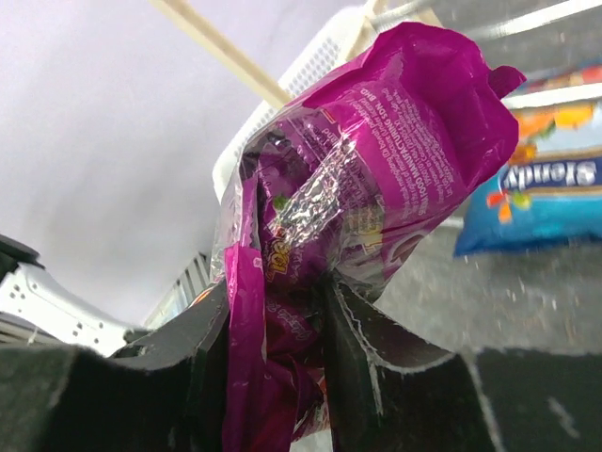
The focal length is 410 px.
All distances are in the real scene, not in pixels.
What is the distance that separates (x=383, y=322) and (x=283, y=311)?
30mm

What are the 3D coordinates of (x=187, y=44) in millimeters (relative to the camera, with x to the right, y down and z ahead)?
(-185, -295, 655)

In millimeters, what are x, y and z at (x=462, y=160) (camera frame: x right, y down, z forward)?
(50, -20, 128)

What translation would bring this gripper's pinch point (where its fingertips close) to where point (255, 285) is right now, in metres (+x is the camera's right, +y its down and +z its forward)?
(-0.004, -0.003, -0.053)

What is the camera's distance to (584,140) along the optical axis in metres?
0.31

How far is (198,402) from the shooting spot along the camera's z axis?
0.06 meters

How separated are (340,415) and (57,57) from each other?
69.7 cm

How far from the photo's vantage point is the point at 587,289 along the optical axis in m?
0.32

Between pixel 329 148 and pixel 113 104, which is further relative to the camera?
pixel 113 104

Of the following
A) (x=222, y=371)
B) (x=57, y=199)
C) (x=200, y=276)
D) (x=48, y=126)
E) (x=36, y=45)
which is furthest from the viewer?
(x=200, y=276)

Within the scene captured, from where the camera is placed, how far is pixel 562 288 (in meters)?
0.33

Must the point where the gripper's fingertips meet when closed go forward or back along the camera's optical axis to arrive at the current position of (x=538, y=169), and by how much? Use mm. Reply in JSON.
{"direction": "forward", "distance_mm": 174}

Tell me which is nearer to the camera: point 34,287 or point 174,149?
point 34,287

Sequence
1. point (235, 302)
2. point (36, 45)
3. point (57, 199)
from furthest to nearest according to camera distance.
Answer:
point (57, 199), point (36, 45), point (235, 302)

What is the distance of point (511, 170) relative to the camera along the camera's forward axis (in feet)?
1.12

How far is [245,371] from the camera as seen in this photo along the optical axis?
9.2 centimetres

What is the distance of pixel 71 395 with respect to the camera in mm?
32

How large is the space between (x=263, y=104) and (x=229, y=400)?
0.64 meters

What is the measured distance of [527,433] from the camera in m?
0.03

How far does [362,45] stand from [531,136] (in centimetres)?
16.4

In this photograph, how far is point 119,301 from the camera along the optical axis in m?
0.81

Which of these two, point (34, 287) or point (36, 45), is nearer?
point (34, 287)

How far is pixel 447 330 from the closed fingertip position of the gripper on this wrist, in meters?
0.28

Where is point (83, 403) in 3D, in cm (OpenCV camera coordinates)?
(-1.8, 1.5, 3.3)

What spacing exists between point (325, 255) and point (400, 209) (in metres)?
0.03

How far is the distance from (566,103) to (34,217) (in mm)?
757

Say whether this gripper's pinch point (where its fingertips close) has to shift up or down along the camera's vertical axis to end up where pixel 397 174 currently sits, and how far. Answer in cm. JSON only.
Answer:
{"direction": "up", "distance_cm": 3.1}
